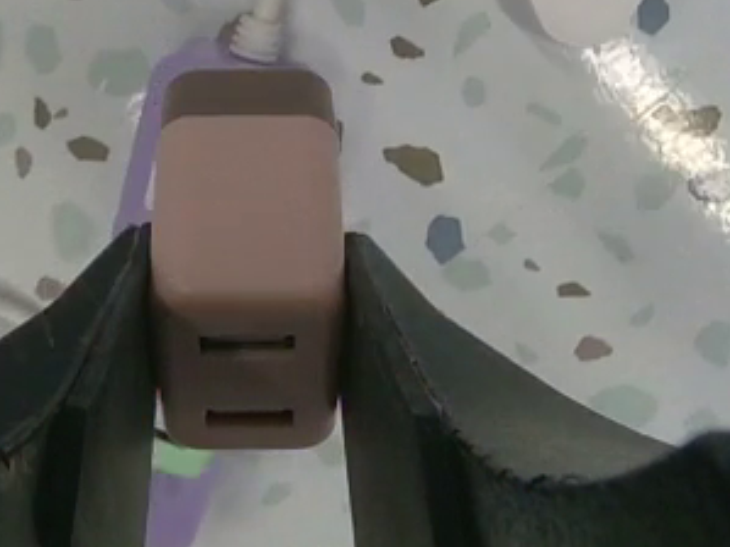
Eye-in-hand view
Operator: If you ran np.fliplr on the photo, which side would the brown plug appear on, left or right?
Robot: Right
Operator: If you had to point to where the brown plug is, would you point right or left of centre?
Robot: Left
